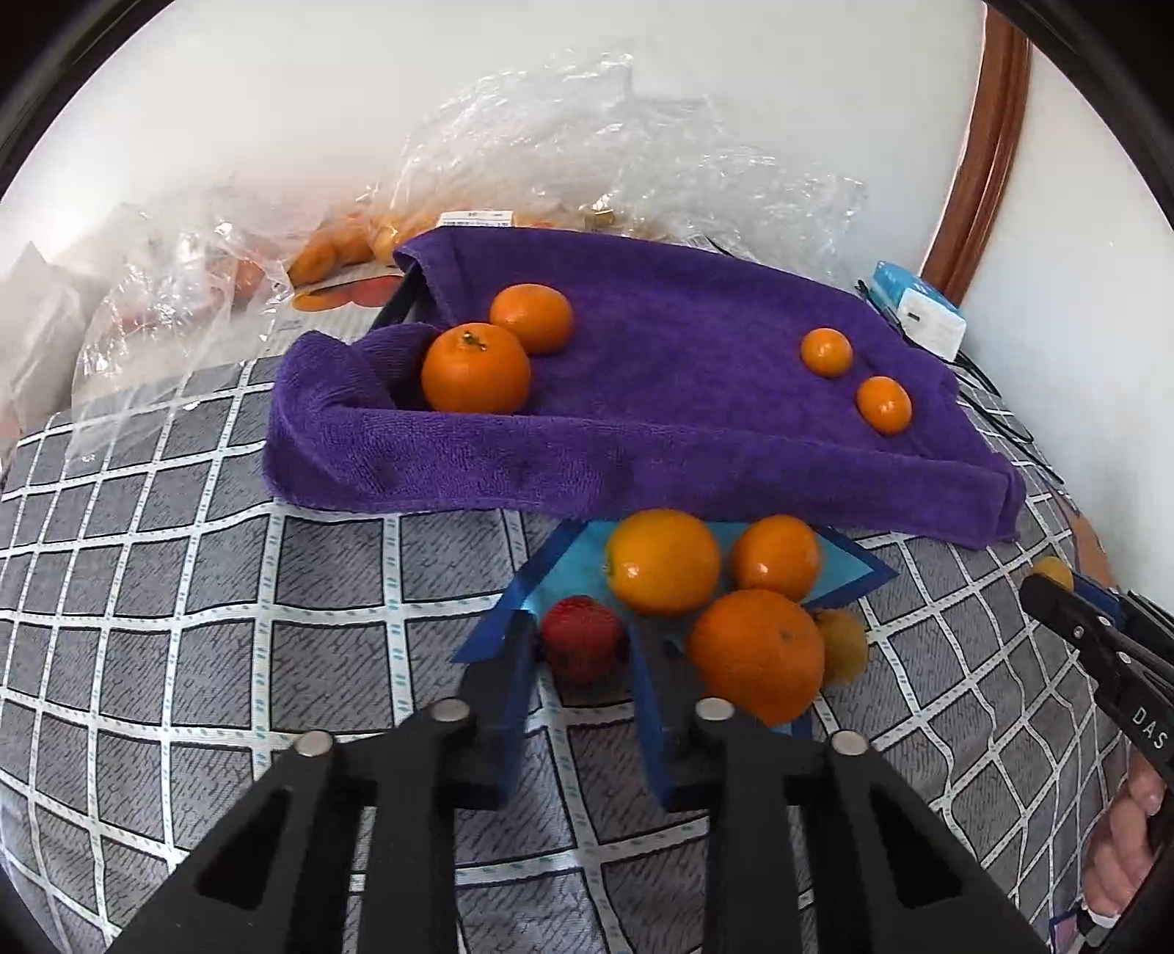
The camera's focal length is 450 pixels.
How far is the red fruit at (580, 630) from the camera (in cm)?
12.1
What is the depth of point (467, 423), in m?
0.12
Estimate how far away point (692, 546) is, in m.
0.12
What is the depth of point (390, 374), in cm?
15.0
